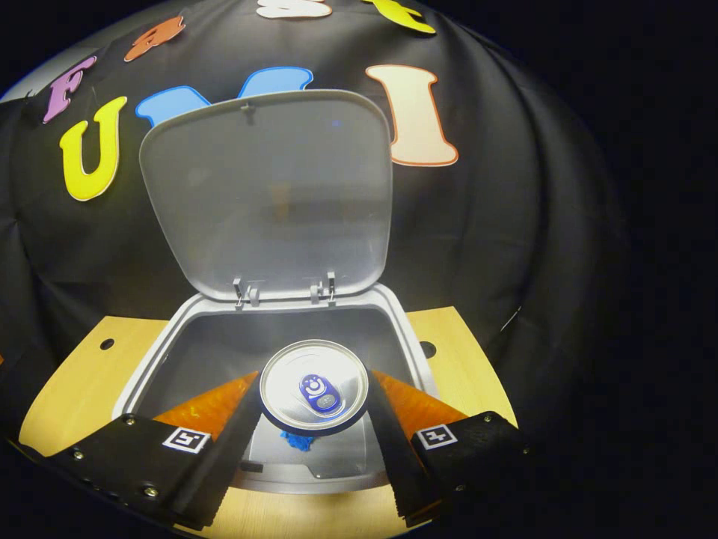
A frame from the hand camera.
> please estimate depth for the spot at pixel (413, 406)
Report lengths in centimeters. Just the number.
10.2
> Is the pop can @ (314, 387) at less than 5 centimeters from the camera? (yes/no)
no
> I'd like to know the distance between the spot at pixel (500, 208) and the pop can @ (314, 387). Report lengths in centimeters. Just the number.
60.5
